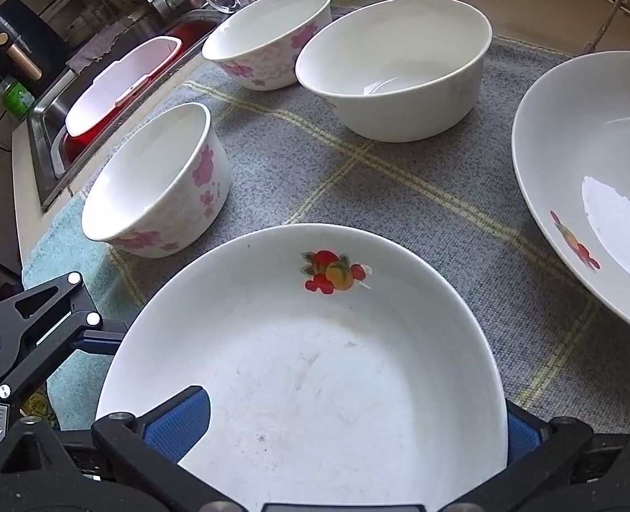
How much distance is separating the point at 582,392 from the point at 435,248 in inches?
3.68

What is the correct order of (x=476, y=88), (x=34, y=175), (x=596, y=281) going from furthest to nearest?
1. (x=34, y=175)
2. (x=476, y=88)
3. (x=596, y=281)

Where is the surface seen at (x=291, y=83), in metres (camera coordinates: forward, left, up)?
(0.293, 0.019, 0.131)

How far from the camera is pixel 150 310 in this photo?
6.60 inches

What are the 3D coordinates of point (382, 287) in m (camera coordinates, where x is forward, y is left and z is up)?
(0.147, -0.024, -0.011)

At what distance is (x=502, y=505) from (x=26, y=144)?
0.900 m

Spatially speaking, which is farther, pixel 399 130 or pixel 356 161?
pixel 356 161

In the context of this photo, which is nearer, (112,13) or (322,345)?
(322,345)

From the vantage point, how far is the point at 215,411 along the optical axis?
0.528ft

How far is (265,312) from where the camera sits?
17.2cm

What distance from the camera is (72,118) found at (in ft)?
1.746

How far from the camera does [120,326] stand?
187 mm

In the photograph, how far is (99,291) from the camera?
0.270 m

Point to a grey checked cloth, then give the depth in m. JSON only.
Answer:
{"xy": [358, 166], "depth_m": 0.233}

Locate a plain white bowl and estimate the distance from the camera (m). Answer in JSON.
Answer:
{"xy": [397, 69], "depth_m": 0.247}

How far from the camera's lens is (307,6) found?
0.297 metres

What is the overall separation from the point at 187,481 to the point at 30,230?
1.582 feet

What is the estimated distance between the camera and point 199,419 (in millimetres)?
120

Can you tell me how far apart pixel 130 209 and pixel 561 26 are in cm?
34.6
